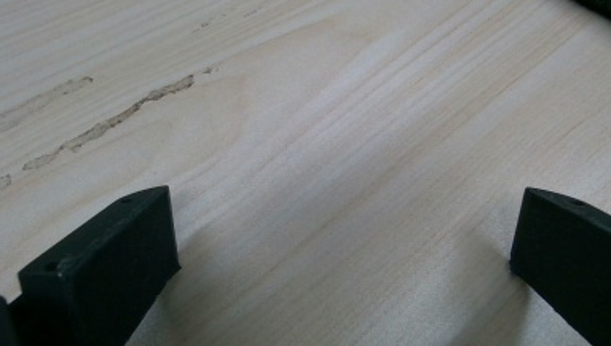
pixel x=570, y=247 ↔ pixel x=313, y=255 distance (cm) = 6.1
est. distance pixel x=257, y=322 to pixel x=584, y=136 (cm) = 12.4
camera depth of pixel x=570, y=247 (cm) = 6.5
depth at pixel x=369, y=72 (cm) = 13.1
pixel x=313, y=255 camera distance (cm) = 10.0
